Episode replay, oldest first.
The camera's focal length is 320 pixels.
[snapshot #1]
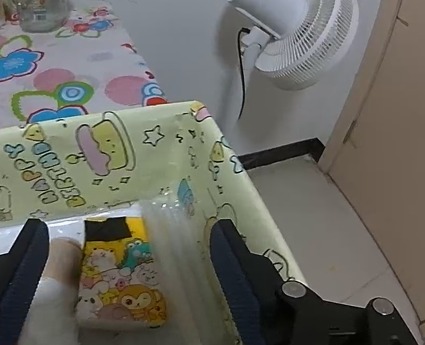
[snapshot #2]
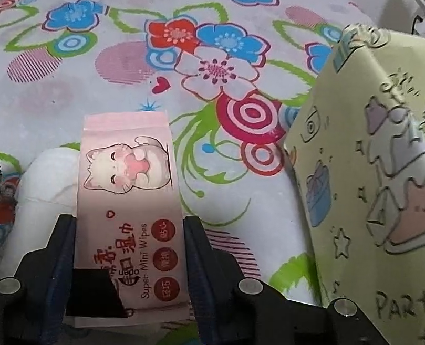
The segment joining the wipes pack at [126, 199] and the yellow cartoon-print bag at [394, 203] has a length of 0.096 meters.
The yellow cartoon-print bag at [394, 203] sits 0.098 meters from the camera.
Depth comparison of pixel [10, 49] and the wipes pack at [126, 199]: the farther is pixel [10, 49].
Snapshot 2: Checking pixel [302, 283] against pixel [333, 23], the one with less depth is pixel [302, 283].
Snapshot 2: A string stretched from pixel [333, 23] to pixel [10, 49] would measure 0.363 meters.
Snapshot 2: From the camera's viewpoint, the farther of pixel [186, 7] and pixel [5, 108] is pixel [186, 7].
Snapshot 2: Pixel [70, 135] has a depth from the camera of 0.200 meters.
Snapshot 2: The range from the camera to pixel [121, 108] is 0.219 meters.
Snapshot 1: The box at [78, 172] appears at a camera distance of 0.191 meters.
